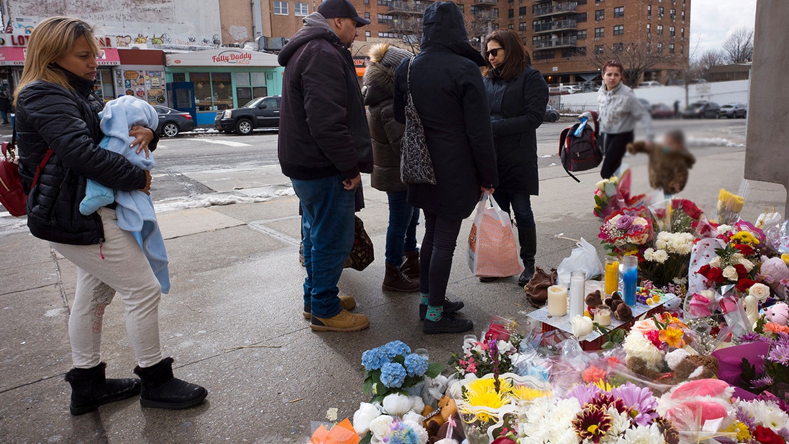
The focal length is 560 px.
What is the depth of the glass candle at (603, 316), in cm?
274.6
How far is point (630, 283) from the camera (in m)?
3.016
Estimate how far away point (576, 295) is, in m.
2.877
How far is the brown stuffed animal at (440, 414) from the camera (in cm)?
211.5
